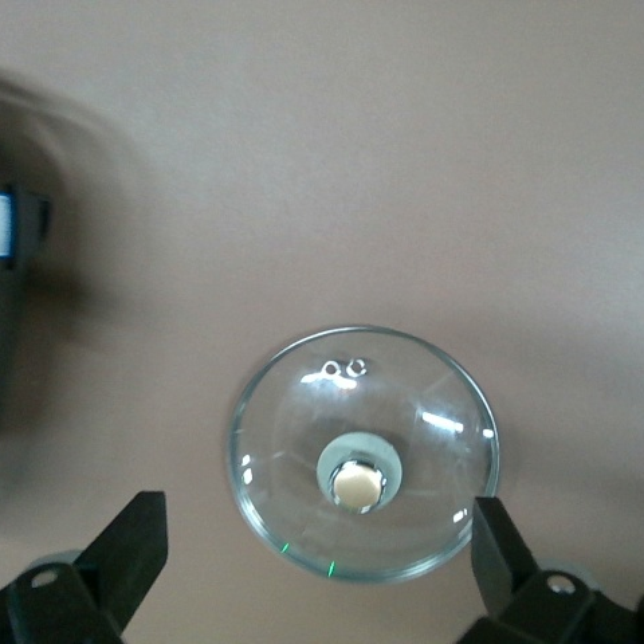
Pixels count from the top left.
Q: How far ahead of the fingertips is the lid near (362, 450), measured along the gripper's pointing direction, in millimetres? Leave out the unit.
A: 257
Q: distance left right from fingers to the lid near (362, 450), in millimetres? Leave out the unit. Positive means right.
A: 18
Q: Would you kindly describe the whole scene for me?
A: A round, clear lid with a knob in its centre lies on a plain beige surface, with bright light reflections across it. Two black gripper fingers reach in from the bottom corners. A dark object with a light bluish panel is partly visible at the left edge, with a blurred shadow around it.
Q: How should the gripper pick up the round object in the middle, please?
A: Grip it gently by its central knob and lift it straight up, since it looks like glass and could break.
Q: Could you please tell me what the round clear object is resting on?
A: A plain beige surface
